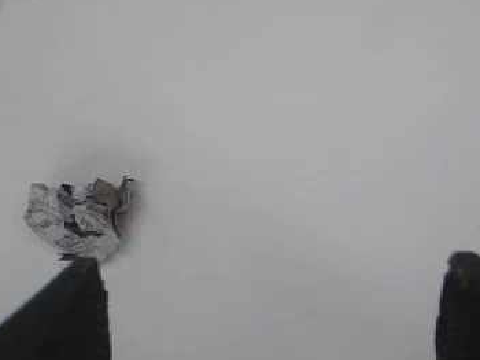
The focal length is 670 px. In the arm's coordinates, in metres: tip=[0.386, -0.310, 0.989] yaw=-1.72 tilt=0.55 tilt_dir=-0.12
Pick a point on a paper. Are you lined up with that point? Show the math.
Paper: pixel (82, 221)
Going straight down, the gripper lands at: (269, 238)
Gap right in the picture ~ -0.086 m
Gap up in the picture ~ 0.009 m
Picture right, in the arm's axes = (cos(yaw), sin(yaw)) = (cos(-1.72), sin(-1.72)) = (-0.149, -0.989)
Picture up, in the arm's axes = (-sin(yaw), cos(yaw)) = (0.989, -0.149)
Move = gap right * picture right + gap up * picture up = -0.086 * (-0.149, -0.989) + 0.009 * (0.989, -0.149) = (0.022, 0.084) m
Goal = tip + move = (0.386, -0.310) + (0.022, 0.084) = (0.408, -0.226) m
Length of the move = sqrt(0.022**2 + 0.084**2) = 0.087 m
Lined up (within 0.02 m)? 0.087 >= 0.02, so no
